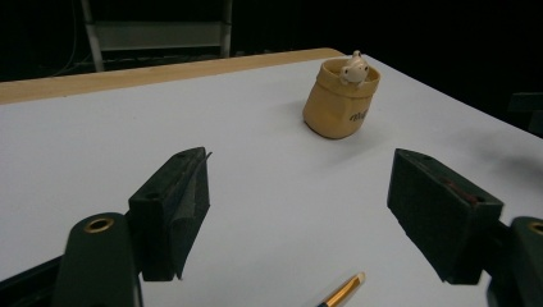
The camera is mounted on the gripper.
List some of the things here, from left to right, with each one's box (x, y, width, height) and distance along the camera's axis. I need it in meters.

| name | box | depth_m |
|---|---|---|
| gray metal chair | [81, 0, 152, 72] | 1.398 |
| tan ceramic sack pot | [304, 59, 76, 80] | 0.328 |

